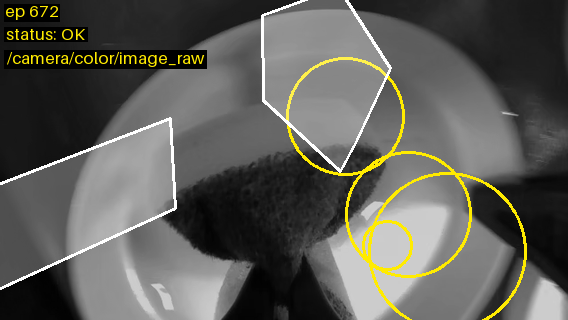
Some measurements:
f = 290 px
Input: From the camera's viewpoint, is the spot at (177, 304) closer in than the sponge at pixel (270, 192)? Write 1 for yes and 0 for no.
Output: 0
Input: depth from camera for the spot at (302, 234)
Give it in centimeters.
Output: That's 8.2cm.
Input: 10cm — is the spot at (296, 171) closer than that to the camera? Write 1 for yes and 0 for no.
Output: 1
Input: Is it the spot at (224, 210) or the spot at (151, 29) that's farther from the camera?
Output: I think the spot at (151, 29).
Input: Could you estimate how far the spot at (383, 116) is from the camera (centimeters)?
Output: Around 12.8cm.
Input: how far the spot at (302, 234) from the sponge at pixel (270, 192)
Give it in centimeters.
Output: Roughly 1.5cm in a straight line.
